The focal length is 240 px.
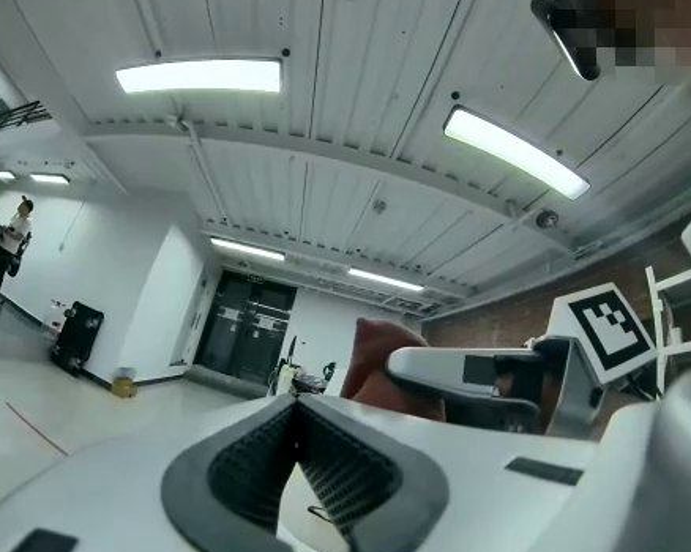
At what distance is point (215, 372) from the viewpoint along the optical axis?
397.0cm

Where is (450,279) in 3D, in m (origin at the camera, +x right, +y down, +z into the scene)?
(1.772, 0.060, 4.017)

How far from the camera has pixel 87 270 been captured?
6.589 feet

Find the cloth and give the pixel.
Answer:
(384, 358)

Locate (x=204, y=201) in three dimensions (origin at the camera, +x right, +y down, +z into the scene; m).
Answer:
(-1.937, -1.090, 2.882)

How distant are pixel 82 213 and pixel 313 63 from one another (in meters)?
3.81

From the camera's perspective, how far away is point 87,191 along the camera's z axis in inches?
89.61

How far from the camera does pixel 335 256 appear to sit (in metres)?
3.75

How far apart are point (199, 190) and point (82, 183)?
7.663ft

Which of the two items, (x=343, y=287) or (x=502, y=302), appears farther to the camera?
(x=343, y=287)

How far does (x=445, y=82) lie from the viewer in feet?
4.48

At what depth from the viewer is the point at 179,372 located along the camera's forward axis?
135.36 inches

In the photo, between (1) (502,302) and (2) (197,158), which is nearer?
(2) (197,158)

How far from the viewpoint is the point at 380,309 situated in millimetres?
5227

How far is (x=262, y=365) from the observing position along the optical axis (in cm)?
430.6

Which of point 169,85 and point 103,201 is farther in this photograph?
point 103,201

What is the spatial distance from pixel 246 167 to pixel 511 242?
3.22 m

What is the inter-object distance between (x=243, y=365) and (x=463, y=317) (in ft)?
13.83
